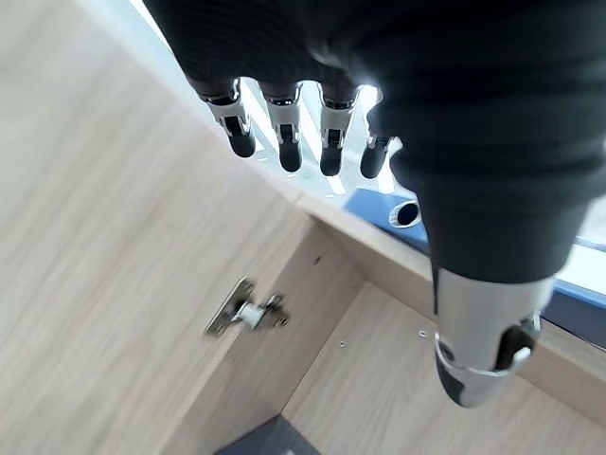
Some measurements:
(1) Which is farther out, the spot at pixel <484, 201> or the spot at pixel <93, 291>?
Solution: spot at pixel <93, 291>
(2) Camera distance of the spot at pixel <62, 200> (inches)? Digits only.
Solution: 6.1
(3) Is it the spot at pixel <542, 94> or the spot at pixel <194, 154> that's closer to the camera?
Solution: spot at pixel <542, 94>
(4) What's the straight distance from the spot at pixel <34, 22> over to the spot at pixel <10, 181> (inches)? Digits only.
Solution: 2.8
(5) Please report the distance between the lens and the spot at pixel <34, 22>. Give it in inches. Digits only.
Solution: 4.8
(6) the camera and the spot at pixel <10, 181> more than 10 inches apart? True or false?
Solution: false
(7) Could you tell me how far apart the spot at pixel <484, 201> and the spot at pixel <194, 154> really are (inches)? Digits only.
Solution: 7.1
